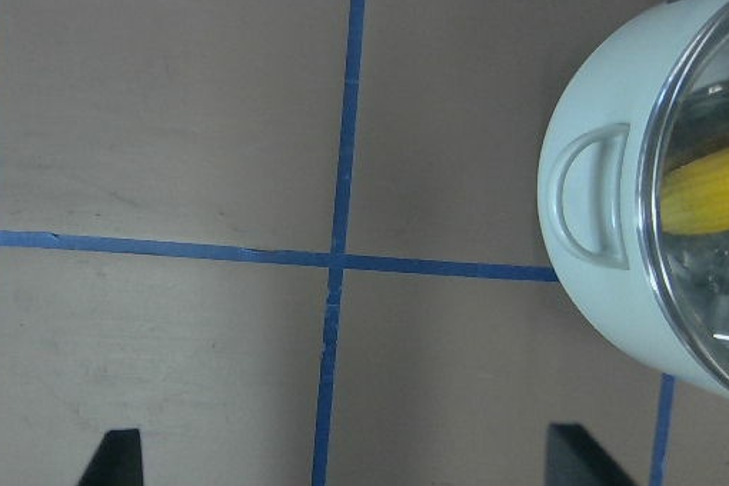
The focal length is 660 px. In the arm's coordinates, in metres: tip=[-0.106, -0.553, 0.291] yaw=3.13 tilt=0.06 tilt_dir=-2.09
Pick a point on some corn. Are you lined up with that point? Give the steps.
Corn: at (701, 193)
Spot straight below the gripper: (293, 267)
Offset right in the image ≈ 0.229 m
Offset up in the image ≈ 0.049 m
Image right, in the arm's axes = (cos(yaw), sin(yaw)) = (cos(3.13), sin(3.13)) = (-1.000, 0.012)
Image up, in the arm's axes = (-sin(yaw), cos(yaw)) = (-0.012, -1.000)
Move = offset right · image right + offset up · image up = 0.229 · (-1.000, 0.012) + 0.049 · (-0.012, -1.000) = (-0.230, -0.046) m
Target = tip + move = (-0.106, -0.553) + (-0.230, -0.046) = (-0.336, -0.599) m
Length of the move = √((-0.230)² + (-0.046)²) = 0.235 m
Lined up (within 0.02 m)? 0.235 ≥ 0.02, so no
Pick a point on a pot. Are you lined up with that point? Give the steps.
Pot: at (641, 155)
Spot straight below the gripper: (293, 267)
Offset right in the image ≈ 0.162 m
Offset up in the image ≈ 0.071 m
Image right, in the arm's axes = (cos(yaw), sin(yaw)) = (cos(3.13), sin(3.13)) = (-1.000, 0.012)
Image up, in the arm's axes = (-sin(yaw), cos(yaw)) = (-0.012, -1.000)
Move = offset right · image right + offset up · image up = 0.162 · (-1.000, 0.012) + 0.071 · (-0.012, -1.000) = (-0.163, -0.069) m
Target = tip + move = (-0.106, -0.553) + (-0.163, -0.069) = (-0.269, -0.622) m
Length of the move = √((-0.163)² + (-0.069)²) = 0.177 m
Lined up (within 0.02 m)? 0.177 ≥ 0.02, so no
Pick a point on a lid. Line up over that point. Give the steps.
Lid: at (693, 229)
Spot straight below the gripper: (293, 267)
Offset right in the image ≈ 0.227 m
Offset up in the image ≈ 0.029 m
Image right, in the arm's axes = (cos(yaw), sin(yaw)) = (cos(3.13), sin(3.13)) = (-1.000, 0.012)
Image up, in the arm's axes = (-sin(yaw), cos(yaw)) = (-0.012, -1.000)
Move = offset right · image right + offset up · image up = 0.227 · (-1.000, 0.012) + 0.029 · (-0.012, -1.000) = (-0.227, -0.026) m
Target = tip + move = (-0.106, -0.553) + (-0.227, -0.026) = (-0.333, -0.579) m
Length of the move = √((-0.227)² + (-0.026)²) = 0.228 m
Already lined up (within 0.02 m)? 0.228 ≥ 0.02, so no
